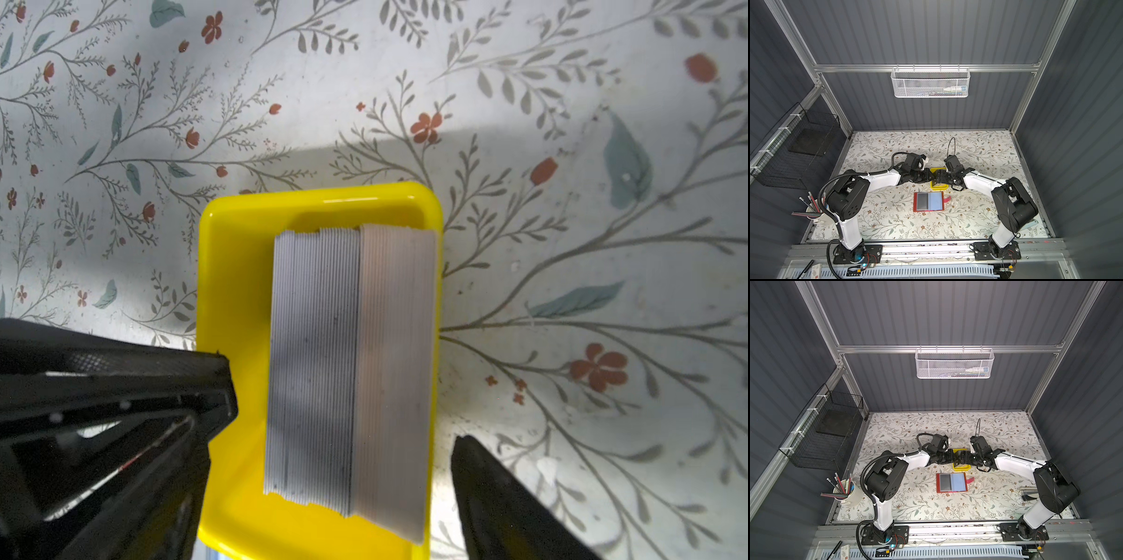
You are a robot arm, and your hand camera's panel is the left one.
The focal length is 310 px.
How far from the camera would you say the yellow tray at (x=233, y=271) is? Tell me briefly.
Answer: Roughly 127 millimeters.
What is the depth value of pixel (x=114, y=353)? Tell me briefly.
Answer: Roughly 96 millimeters from the viewpoint.
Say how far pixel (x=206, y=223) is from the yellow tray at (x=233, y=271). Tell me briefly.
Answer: roughly 21 millimeters
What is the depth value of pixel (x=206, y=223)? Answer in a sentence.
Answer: It's 119 millimeters away.
